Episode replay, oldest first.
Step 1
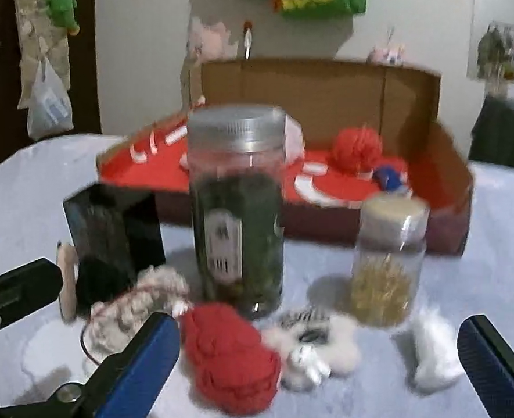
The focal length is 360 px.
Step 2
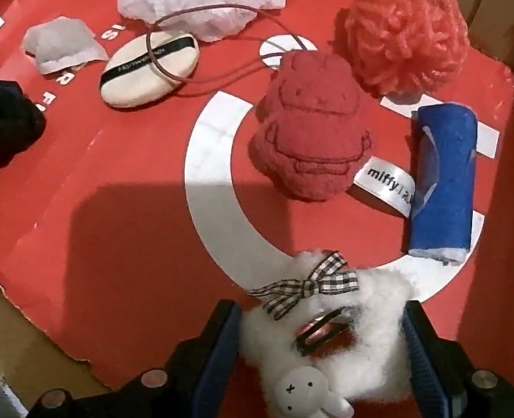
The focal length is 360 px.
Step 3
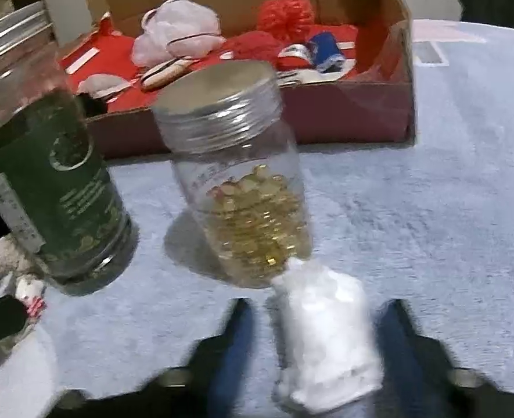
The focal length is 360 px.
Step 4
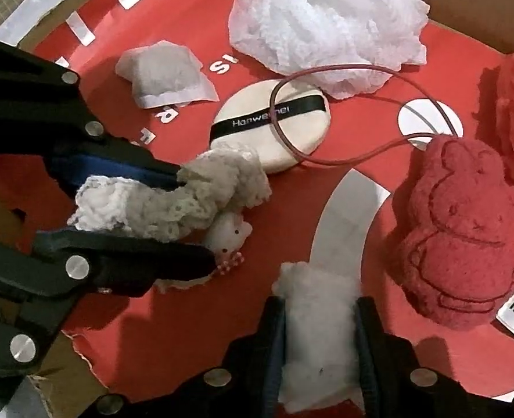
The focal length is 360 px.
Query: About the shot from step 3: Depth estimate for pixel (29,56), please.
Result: About 0.105 meters.
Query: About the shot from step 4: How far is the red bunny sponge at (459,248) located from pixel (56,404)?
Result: About 0.146 meters.
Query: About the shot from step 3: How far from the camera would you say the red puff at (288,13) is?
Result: About 0.301 meters.
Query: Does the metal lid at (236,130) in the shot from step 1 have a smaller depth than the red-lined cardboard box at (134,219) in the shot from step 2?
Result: No.
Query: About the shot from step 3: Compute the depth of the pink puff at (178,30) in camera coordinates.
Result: About 0.326 meters.
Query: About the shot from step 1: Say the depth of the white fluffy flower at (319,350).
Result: About 0.184 meters.
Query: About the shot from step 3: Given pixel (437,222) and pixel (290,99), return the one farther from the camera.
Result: Pixel (290,99).
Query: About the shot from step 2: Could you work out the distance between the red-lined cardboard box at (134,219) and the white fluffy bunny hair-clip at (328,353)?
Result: About 0.094 meters.
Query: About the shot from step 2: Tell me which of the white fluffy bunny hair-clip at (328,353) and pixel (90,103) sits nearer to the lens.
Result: The white fluffy bunny hair-clip at (328,353).
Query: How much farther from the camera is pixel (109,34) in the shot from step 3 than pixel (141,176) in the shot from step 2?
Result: 0.267 meters.
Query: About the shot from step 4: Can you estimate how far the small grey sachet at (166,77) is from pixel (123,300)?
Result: About 0.113 meters.
